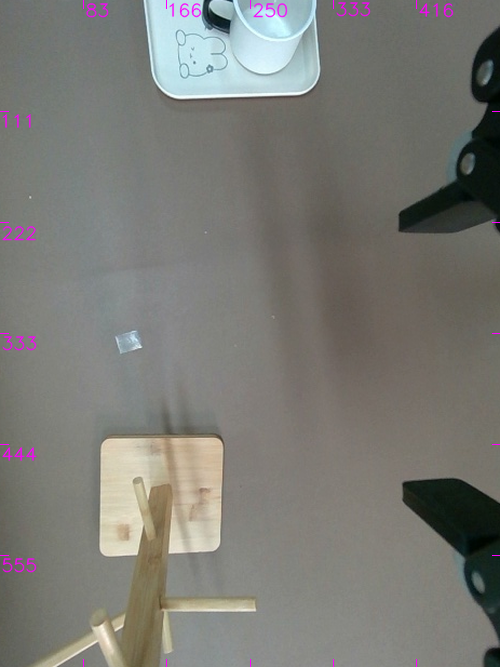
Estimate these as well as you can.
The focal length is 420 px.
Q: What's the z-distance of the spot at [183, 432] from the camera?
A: approximately 56.5 centimeters
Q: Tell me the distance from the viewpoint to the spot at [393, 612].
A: approximately 63.2 centimeters
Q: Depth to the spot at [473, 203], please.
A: approximately 11.3 centimeters
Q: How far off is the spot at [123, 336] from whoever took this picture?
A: approximately 54.4 centimeters
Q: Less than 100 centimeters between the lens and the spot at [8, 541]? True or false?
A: true
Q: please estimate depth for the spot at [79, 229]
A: approximately 52.5 centimeters
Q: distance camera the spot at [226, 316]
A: approximately 56.1 centimeters
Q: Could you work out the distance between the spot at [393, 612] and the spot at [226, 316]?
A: approximately 51.4 centimeters
